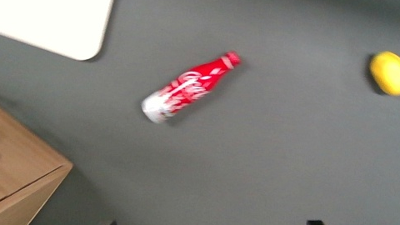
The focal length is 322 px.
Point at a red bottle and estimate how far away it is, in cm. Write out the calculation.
Position in the image: (189, 87)
Edge pixels: (146, 115), (237, 55)
Apparent span = √((237 − 146)² + (115 − 55)²) = 109 px
True span ≈ 19.4 cm
Depth = focal length × true span / apparent span = 322 × 19.4 / 109 = 57.3 cm
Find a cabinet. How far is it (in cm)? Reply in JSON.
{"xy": [0, 175], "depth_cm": 49.4}
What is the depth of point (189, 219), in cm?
65.8
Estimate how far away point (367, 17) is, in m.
0.578
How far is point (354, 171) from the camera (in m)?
0.633
